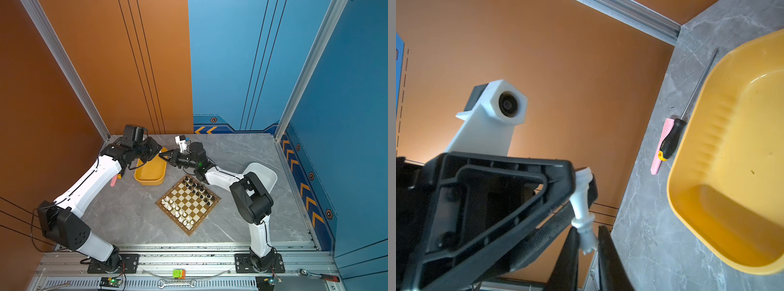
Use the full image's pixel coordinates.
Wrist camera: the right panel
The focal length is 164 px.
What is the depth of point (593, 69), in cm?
54.7
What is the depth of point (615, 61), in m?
0.55
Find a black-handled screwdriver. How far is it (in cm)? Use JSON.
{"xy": [672, 138], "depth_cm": 37.6}
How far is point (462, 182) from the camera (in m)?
0.09
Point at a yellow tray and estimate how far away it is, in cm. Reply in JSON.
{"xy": [688, 141], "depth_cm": 27.6}
